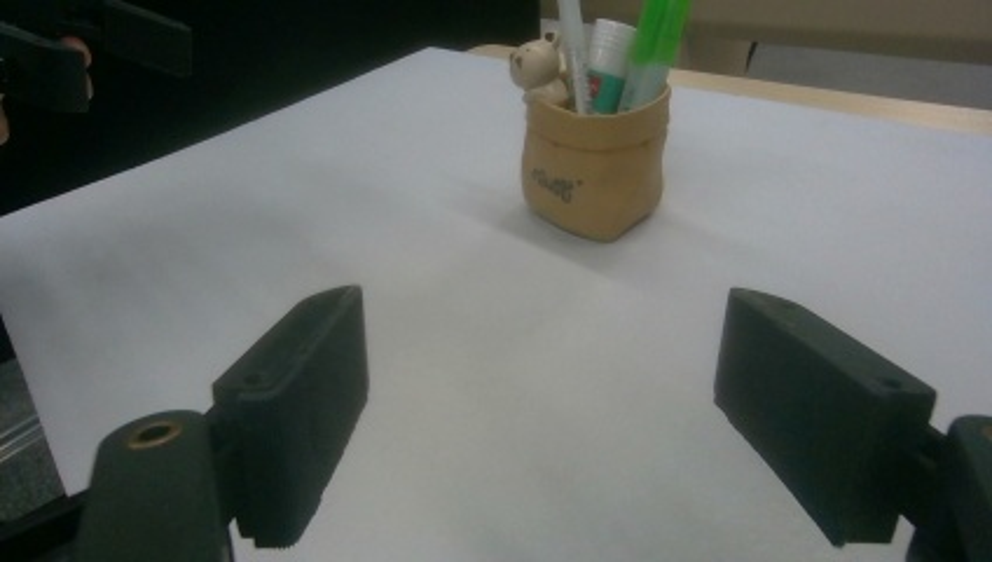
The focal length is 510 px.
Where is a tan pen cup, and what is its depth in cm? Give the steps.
Pixel: (590, 162)
Endpoints: (522, 165), (660, 165)
Span in the image = 660 - 522 = 138 px
Actual span ≈ 7.8 cm
Distance = focal length * actual span / span in the image = 510 * 7.8 / 138 = 28.8 cm
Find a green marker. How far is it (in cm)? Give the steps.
Pixel: (651, 57)
Endpoints: (632, 48), (674, 60)
Span in the image = sqrt((674 - 632)^2 + (60 - 48)^2) = 44 px
Actual span ≈ 2.3 cm
Distance = focal length * actual span / span in the image = 510 * 2.3 / 44 = 26.7 cm
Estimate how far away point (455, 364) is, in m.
0.239
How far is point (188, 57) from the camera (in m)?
0.258
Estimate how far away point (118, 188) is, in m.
0.428
